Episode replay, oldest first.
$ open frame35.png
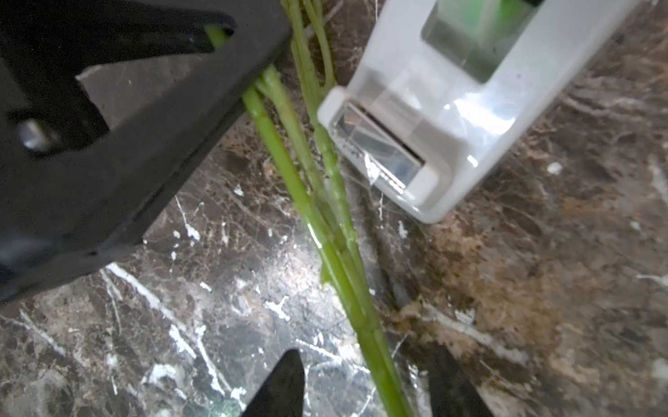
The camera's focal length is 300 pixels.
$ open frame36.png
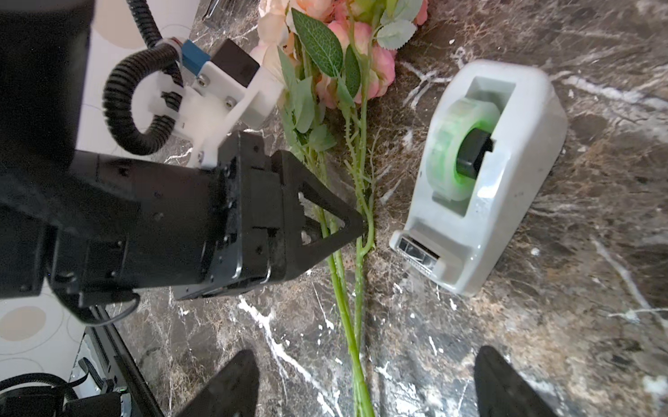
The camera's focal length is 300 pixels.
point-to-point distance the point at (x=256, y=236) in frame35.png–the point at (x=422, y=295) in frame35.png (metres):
0.078
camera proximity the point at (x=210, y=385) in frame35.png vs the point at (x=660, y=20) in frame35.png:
point at (x=660, y=20) in frame35.png
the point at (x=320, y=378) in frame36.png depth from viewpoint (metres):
0.247
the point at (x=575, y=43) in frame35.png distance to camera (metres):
0.060
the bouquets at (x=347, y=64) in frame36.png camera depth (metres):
0.213
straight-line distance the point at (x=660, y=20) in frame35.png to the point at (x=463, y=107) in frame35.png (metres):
0.072
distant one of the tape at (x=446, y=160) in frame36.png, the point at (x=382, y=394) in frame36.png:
point at (x=382, y=394) in frame36.png
